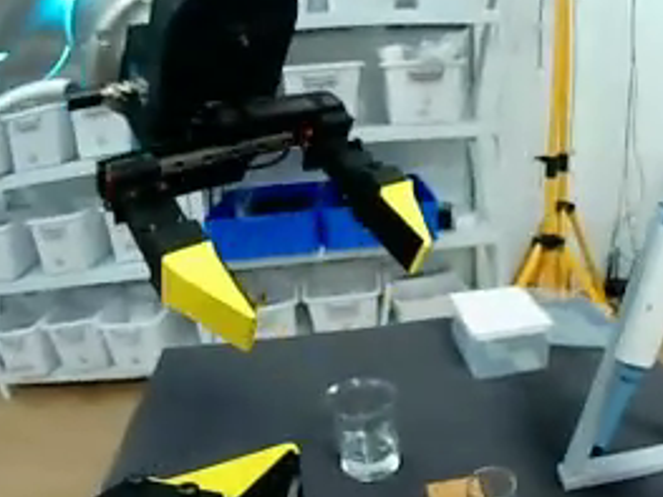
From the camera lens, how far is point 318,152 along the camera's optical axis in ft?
0.90

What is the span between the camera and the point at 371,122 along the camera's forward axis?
2110 mm

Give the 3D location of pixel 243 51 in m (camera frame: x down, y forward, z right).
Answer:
(-0.090, 0.237, -0.045)

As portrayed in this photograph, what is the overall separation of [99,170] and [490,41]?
2.12 meters

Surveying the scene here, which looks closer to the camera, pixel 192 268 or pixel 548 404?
pixel 192 268

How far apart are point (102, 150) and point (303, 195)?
87.7 centimetres

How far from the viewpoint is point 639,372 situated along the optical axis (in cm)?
32.1

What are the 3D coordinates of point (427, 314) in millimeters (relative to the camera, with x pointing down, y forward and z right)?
(261, 2096, 380)

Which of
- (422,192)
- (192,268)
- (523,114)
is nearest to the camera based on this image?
(192,268)

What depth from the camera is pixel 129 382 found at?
2.23 meters

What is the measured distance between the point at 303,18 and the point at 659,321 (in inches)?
66.46

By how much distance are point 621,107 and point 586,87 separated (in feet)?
0.74

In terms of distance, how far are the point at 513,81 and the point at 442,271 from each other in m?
0.95

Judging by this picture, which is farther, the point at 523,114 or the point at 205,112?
the point at 523,114

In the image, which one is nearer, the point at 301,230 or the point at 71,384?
the point at 301,230

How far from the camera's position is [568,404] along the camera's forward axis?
54.1 centimetres

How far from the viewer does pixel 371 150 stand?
2406 mm

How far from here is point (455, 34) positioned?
166.2 centimetres

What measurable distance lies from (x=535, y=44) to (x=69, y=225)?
7.095 ft

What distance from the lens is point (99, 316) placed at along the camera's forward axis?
2081 mm

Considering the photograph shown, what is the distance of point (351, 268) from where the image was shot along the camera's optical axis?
2.26 metres

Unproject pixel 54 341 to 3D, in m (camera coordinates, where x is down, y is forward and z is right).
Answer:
(0.363, 2.024, -1.210)

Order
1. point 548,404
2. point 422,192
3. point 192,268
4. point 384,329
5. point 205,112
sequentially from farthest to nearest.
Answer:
point 422,192 > point 384,329 > point 548,404 > point 205,112 > point 192,268
